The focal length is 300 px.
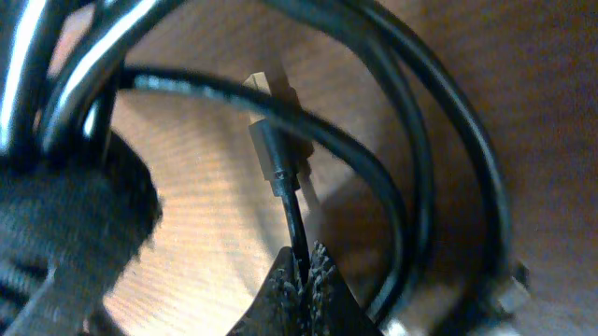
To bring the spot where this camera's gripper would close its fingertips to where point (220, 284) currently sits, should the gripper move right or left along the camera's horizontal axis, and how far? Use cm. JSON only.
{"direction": "left", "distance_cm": 3.5}

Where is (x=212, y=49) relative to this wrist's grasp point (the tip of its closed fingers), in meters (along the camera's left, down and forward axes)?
(0.028, -0.075, 0.008)

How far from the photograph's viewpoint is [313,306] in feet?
0.202

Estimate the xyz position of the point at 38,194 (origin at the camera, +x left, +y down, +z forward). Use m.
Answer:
(0.032, 0.003, 0.037)

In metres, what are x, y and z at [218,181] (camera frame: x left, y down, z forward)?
(0.031, 0.006, 0.120)

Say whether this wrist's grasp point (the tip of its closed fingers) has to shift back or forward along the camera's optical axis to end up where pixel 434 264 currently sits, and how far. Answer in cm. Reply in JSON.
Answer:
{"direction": "back", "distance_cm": 2.0}

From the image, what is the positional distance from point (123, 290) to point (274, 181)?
0.217 metres

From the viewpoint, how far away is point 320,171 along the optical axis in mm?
88

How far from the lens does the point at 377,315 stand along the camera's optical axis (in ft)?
0.281

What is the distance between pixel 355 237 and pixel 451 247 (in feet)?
0.083

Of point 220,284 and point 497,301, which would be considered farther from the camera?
point 220,284

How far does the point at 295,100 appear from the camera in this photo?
0.285 ft

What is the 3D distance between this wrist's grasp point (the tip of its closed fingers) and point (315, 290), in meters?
0.029

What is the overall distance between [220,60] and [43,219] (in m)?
0.077

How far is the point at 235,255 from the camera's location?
0.126 meters

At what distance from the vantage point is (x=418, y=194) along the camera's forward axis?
0.071 metres

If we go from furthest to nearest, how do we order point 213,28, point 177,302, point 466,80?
1. point 177,302
2. point 213,28
3. point 466,80

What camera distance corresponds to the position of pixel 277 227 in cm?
10.6

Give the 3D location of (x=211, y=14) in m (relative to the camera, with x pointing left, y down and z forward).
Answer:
(0.028, -0.050, 0.099)

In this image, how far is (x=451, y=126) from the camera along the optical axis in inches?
2.52

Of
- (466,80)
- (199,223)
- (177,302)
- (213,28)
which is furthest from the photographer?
(177,302)

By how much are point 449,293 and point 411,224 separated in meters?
0.019

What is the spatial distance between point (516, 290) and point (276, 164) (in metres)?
0.062

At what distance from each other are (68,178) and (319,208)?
0.066 meters

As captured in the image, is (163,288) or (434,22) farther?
(163,288)

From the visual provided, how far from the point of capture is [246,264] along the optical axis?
0.124 m

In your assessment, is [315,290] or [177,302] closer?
[315,290]
